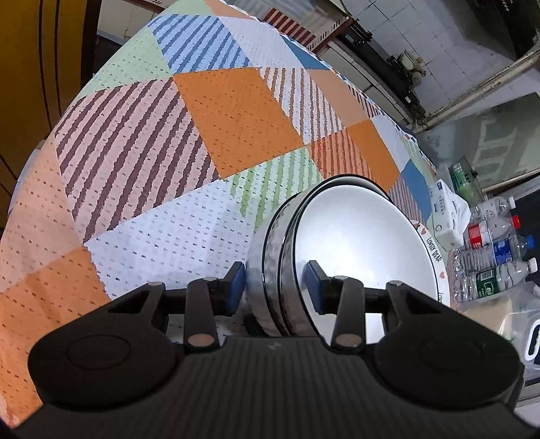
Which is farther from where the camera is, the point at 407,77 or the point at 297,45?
the point at 407,77

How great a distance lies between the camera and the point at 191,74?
8.88 inches

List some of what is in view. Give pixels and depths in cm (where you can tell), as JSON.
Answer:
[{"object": "yellow door", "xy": [41, 68]}, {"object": "tissue pack", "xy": [446, 209], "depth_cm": 45.0}, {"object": "tablecloth", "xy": [203, 135], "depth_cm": 20.9}]

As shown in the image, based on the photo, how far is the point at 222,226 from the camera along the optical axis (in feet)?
0.629

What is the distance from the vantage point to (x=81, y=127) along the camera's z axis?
14.3 centimetres

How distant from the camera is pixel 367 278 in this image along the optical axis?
0.159m

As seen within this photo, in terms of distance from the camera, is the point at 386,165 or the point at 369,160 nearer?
the point at 369,160

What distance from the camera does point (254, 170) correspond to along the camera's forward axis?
0.755 ft

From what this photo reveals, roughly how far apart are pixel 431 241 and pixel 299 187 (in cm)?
23.2

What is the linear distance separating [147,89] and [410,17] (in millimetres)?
1688

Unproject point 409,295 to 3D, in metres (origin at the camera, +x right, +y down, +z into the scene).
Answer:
(0.050, 0.033, 0.078)

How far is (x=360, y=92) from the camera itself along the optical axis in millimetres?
480

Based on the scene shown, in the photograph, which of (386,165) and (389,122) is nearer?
(386,165)

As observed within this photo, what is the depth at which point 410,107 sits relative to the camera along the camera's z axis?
1.259m

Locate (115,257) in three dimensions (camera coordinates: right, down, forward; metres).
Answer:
(-0.101, 0.032, 0.136)

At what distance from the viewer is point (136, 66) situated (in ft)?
0.618

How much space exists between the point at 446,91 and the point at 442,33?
456mm

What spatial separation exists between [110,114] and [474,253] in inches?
28.05
